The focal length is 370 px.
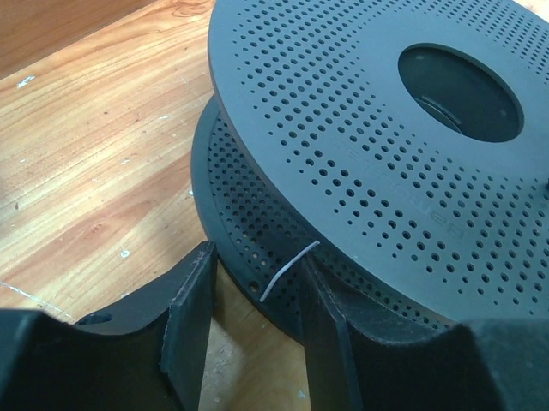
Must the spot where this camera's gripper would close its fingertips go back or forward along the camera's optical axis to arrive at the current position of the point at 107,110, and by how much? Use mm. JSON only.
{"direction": "forward", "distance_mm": 28}

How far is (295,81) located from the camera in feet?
0.383

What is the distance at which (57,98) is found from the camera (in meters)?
0.173

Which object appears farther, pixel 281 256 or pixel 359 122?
pixel 281 256

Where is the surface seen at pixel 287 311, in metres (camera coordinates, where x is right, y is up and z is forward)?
(0.005, -0.040, 0.140)

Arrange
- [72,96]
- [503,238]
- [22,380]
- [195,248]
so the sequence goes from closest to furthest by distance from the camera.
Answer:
[22,380] → [503,238] → [195,248] → [72,96]

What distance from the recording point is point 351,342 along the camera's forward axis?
0.212 feet

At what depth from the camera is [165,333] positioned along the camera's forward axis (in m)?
0.072

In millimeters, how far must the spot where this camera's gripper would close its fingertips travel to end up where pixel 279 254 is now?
10

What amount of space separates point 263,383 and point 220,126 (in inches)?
4.48

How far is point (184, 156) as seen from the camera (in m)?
0.175

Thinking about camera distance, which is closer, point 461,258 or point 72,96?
point 461,258

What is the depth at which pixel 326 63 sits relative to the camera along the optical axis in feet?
0.412

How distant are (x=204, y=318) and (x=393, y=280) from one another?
63 mm

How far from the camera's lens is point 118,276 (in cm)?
13.8

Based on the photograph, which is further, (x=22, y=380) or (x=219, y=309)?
(x=219, y=309)

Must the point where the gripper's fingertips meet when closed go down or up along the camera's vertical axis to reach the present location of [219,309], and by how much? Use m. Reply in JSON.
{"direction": "down", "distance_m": 0.020}

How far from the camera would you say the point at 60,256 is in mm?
136

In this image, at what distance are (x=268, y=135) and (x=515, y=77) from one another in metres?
0.118

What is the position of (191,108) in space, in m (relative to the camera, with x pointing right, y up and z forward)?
(-0.043, 0.051, 0.192)

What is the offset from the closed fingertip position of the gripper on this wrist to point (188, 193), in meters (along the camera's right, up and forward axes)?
(-0.032, 0.026, 0.017)

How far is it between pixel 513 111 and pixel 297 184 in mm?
106

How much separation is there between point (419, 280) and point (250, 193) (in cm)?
8.2

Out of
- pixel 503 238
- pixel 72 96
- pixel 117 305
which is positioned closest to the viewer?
pixel 117 305

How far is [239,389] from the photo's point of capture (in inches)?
5.11

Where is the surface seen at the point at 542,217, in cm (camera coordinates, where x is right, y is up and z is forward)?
(8.2, -0.4, 11.6)

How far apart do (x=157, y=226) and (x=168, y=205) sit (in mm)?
11
